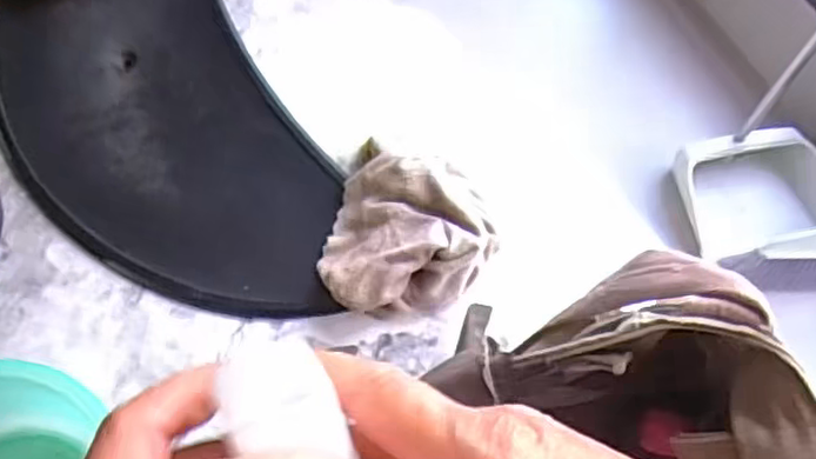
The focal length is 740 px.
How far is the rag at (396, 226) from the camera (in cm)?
62.4
